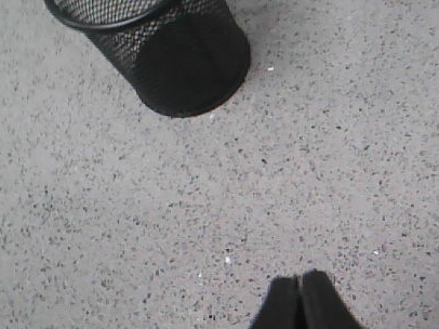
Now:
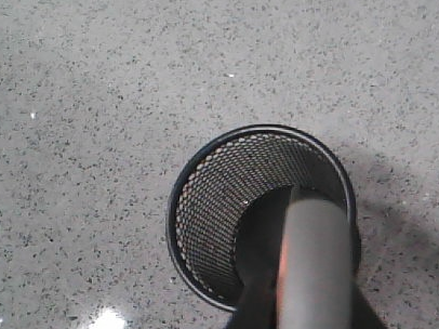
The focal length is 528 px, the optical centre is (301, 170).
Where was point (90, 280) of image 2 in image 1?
[7, 150]
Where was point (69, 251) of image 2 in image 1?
out of view
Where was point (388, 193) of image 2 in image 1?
out of view
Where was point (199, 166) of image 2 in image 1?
out of view
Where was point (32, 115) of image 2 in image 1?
out of view
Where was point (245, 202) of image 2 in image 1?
hidden
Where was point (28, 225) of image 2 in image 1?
out of view
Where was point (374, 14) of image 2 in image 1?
out of view
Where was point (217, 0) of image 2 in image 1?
out of view
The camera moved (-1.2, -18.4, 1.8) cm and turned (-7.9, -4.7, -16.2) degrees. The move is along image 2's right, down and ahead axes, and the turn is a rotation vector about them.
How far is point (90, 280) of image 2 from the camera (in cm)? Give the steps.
Same point in image 1: (7, 150)
Lens distortion: small
Corrected for the turn = (7, 150) rotated by (7.9, 4.7, 16.2) degrees = (81, 5)
Disparity in y = 5 - 280 = -275 px
Pixels from centre = 5 - 170 = -165 px
Depth = (focal length × move down - pixels from centre × move ahead) / disparity = (528 × (-18.4) - (-165) × 1.8) / (-275) = (-9715.2 - (-297)) / (-275) = -9418.2 / (-275) = 34.2 cm
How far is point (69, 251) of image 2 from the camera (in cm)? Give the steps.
Same point in image 1: out of view, so can't triangulate
Depth ≈ 35.4 cm
